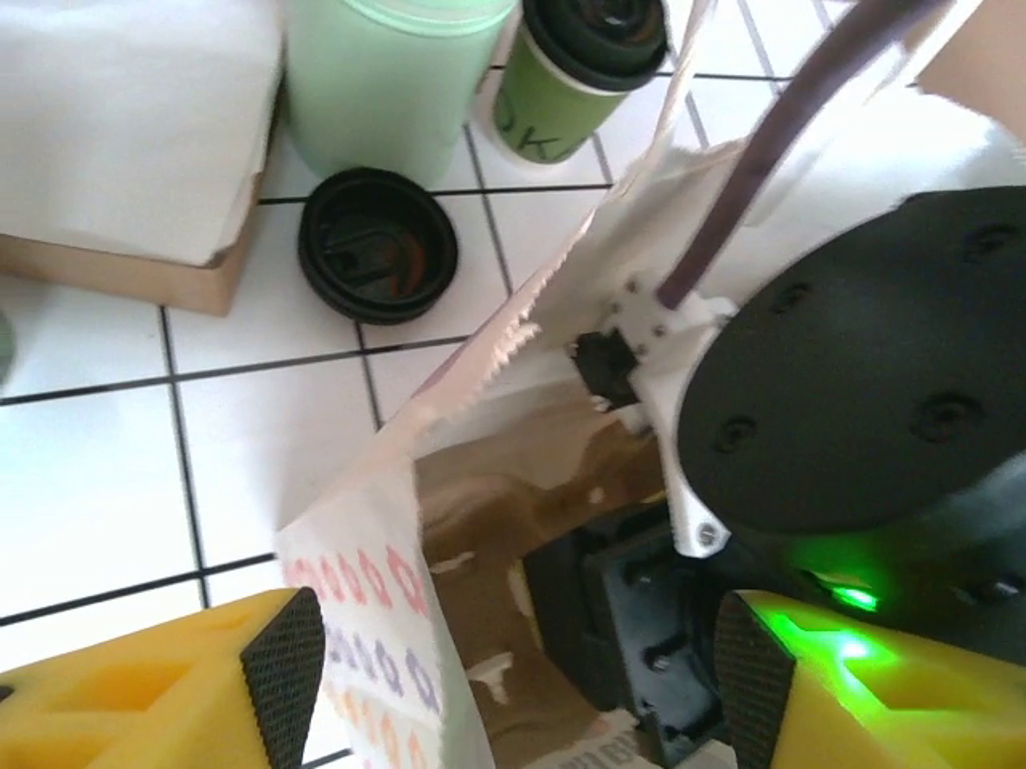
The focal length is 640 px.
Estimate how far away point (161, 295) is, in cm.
32.1
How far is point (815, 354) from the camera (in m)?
0.087
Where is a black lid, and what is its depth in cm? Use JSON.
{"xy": [379, 249], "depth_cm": 36.5}
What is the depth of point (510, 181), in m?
0.432
